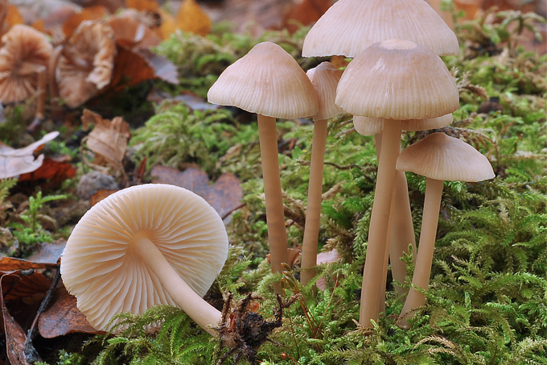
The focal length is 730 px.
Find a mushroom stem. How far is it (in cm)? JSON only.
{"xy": [380, 222], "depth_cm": 17.1}
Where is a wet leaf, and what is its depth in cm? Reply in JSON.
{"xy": [203, 187], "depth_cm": 25.3}
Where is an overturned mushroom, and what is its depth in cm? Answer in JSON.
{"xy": [146, 255], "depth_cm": 19.4}
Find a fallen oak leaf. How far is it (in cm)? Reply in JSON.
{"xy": [6, 159], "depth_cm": 26.4}
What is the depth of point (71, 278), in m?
0.185
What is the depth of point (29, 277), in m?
0.202
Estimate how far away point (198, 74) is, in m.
0.336
